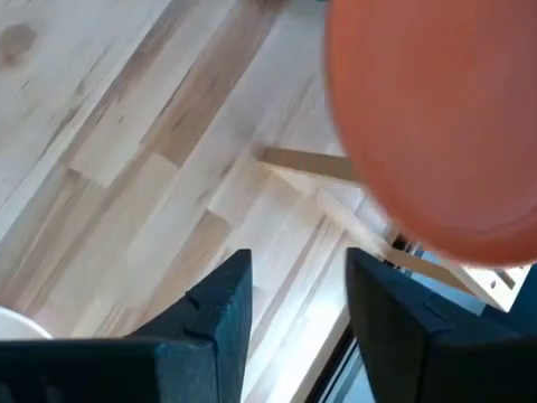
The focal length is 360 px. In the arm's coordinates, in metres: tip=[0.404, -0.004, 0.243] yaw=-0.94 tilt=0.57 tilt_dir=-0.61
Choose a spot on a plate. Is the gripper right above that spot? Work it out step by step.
Plate: at (474, 123)
Spot straight below the gripper: (135, 177)
Gap right in the image ≈ 0.119 m
Gap up in the image ≈ 0.044 m
Image right, in the arm's axes = (cos(yaw), sin(yaw)) = (cos(-0.94), sin(-0.94)) = (0.590, -0.808)
Image up, in the arm's axes = (-sin(yaw), cos(yaw)) = (0.808, 0.590)
Move = gap right × image right + gap up × image up = 0.119 × (0.590, -0.808) + 0.044 × (0.808, 0.590) = (0.106, -0.070) m
New position = tip + move = (0.404, -0.004) + (0.106, -0.070) = (0.510, -0.074) m
Length of the move = √(0.106² + (-0.070)²) = 0.127 m
Lined up (within 0.02 m)? 0.127 ≥ 0.02, so no
